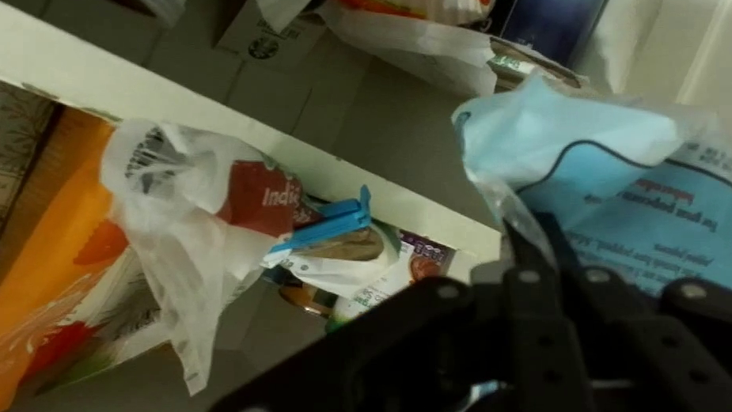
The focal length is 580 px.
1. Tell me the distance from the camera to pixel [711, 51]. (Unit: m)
0.373 meters.
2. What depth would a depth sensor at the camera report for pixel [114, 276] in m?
0.370 meters.
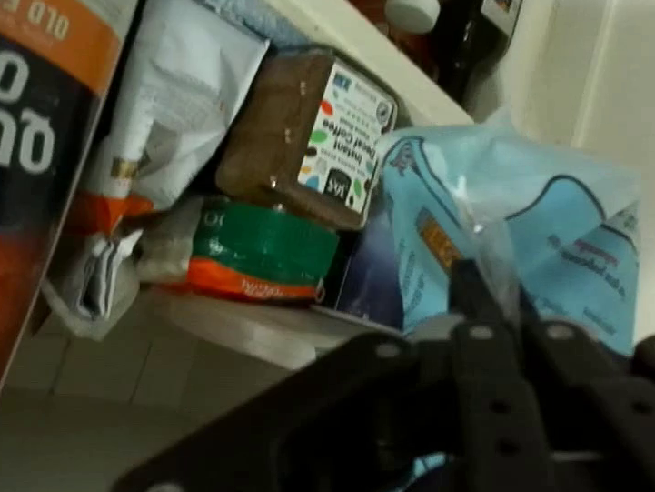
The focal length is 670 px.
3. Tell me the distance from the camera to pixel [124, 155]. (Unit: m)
0.331 meters.
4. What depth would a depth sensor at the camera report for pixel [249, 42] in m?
0.373 meters.
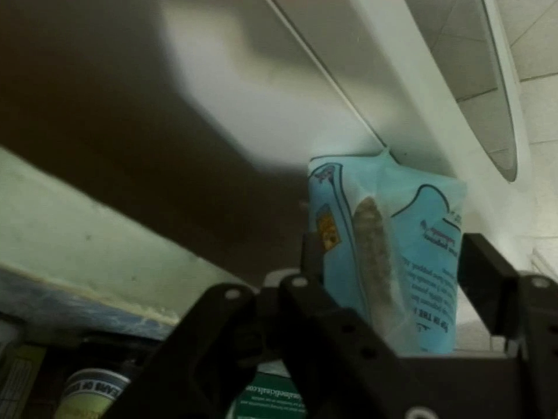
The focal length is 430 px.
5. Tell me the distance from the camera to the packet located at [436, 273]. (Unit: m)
0.200 meters.
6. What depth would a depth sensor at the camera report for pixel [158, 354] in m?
0.095 meters.
